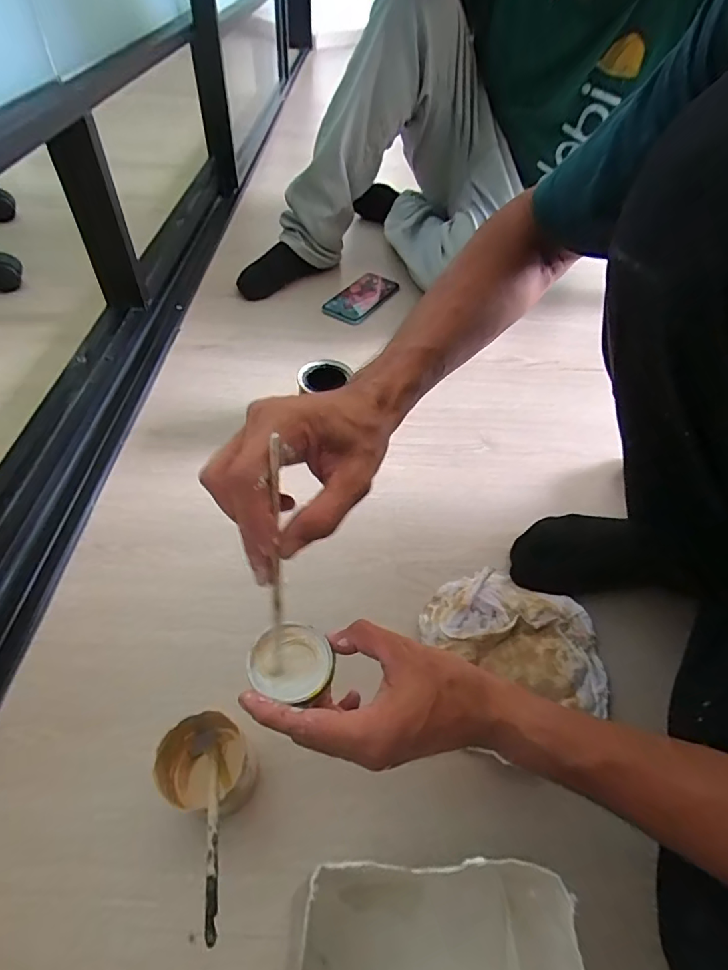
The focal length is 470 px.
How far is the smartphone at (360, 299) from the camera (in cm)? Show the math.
Edges: (334, 319), (388, 279)
Real span parallel to the image plane ≈ 12.2 cm
Span in the image = sqrt((388 - 334)^2 + (319 - 279)^2) = 67 px
Distance from the camera = focal length * real span / span in the image = 470 * 12.2 / 67 = 85.6 cm
